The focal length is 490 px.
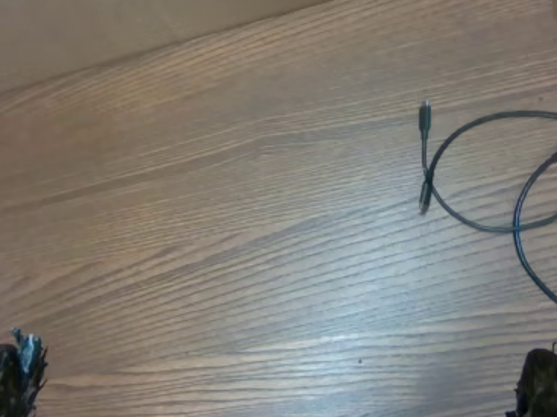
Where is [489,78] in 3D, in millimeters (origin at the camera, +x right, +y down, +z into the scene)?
(221, -137, 509)

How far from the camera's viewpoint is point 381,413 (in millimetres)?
459

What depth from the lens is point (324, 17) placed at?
1.875ft

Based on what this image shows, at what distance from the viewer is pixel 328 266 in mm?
502

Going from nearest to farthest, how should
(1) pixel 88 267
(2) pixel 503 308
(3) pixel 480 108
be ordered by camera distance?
1. (2) pixel 503 308
2. (3) pixel 480 108
3. (1) pixel 88 267

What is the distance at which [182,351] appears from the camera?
0.517m

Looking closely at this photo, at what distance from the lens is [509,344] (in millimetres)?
448

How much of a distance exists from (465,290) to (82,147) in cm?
46.7

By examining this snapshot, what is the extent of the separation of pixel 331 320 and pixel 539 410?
1.333ft

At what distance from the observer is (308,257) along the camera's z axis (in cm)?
50.9

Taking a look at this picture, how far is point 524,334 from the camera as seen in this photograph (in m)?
0.447

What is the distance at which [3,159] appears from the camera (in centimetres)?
63.1

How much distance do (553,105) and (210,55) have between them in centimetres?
38.5

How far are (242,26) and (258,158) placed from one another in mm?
175

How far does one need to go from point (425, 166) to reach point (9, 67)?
1.708 ft

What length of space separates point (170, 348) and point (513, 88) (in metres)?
0.447

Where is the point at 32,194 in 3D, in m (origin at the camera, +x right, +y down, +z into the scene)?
(-0.304, -0.017, 0.608)

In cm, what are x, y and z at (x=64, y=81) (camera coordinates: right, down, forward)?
(-28.0, -16.8, 63.9)

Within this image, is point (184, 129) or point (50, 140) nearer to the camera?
point (184, 129)

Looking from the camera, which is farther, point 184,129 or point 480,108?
point 184,129

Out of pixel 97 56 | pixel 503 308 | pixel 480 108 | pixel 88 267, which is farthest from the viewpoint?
pixel 97 56

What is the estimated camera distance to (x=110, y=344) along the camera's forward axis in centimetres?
53.7

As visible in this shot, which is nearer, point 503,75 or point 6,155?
point 503,75
